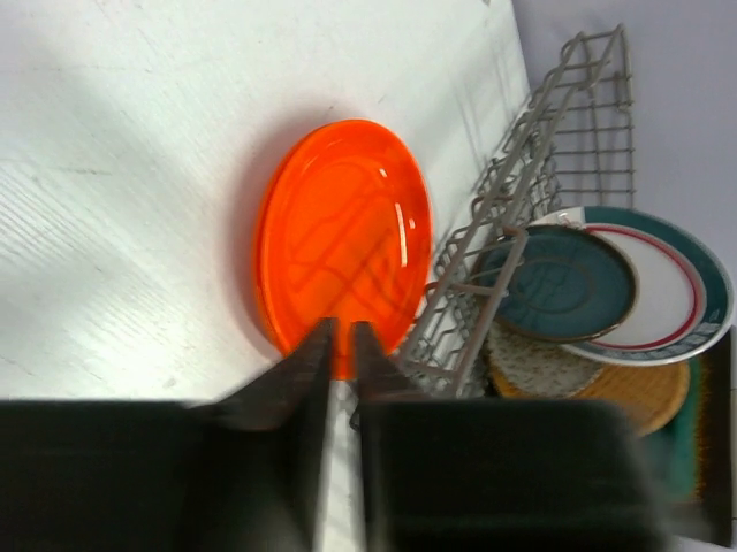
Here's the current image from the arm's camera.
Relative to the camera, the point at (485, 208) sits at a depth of 29.6 cm.
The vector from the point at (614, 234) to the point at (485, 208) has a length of 27.0 cm.
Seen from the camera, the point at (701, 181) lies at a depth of 50.7 cm.
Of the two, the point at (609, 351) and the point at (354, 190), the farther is the point at (609, 351).
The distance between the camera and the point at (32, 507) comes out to 3.7 cm.
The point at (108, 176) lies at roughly 17.4 cm from the camera.
